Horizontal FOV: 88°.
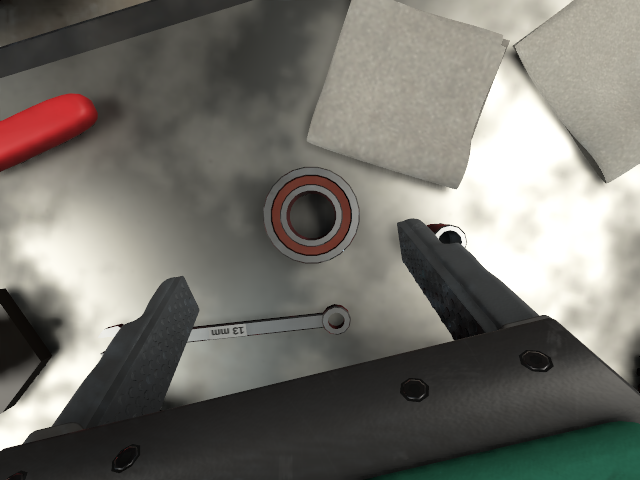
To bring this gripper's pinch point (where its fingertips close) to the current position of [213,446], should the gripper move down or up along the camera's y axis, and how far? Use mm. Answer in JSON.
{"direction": "down", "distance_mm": 22}

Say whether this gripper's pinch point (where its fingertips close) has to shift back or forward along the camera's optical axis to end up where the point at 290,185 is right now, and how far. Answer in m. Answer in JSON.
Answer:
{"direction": "forward", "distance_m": 0.100}

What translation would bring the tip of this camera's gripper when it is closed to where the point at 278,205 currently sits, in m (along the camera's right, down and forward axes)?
(-0.020, -0.039, 0.101)

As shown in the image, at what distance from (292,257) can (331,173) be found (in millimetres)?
70

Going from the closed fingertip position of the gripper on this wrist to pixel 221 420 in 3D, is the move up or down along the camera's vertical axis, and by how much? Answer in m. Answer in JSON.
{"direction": "down", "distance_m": 0.020}

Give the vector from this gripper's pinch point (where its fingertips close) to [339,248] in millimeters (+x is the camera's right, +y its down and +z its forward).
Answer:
(26, -6, 102)

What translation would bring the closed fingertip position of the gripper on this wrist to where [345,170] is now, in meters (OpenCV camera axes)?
(0.033, -0.071, 0.127)

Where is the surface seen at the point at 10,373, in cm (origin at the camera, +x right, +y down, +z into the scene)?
(-25.9, 11.2, 27.8)

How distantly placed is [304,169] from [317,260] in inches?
2.73

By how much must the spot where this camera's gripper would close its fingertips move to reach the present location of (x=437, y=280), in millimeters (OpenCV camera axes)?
(49, 1, -44)

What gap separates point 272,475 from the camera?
4.9cm

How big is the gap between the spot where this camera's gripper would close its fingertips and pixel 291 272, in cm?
13.4

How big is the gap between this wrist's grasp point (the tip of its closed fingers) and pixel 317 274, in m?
0.134

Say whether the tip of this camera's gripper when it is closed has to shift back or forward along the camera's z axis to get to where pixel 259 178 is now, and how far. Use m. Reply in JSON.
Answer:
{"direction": "forward", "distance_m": 0.128}

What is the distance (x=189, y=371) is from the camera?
290 mm

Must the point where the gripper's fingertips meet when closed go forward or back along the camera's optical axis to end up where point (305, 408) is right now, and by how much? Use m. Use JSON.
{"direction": "back", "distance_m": 0.094}

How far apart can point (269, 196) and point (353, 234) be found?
70 mm

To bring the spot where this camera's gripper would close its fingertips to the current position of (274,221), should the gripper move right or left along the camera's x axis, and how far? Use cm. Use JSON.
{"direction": "left", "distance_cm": 2.3}

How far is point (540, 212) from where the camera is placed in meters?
0.281

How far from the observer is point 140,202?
0.922 feet
